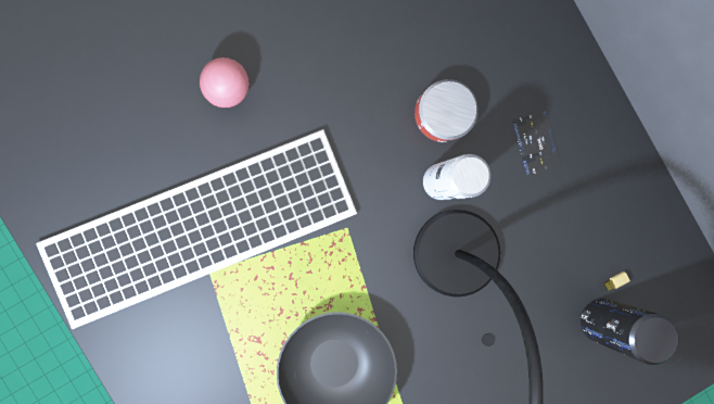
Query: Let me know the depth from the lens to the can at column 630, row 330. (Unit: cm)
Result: 69.4 cm, roughly.
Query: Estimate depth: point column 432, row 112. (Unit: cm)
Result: About 75.2 cm.
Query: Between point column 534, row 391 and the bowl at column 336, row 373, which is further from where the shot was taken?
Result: The bowl at column 336, row 373 is further away.
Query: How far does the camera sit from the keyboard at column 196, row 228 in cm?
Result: Around 73.0 cm.
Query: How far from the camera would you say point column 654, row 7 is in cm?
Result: 69.4 cm or so.
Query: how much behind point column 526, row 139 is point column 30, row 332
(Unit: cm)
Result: Point column 30, row 332 sits 73.2 cm further back.
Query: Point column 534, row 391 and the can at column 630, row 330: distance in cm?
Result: Approximately 27.8 cm.
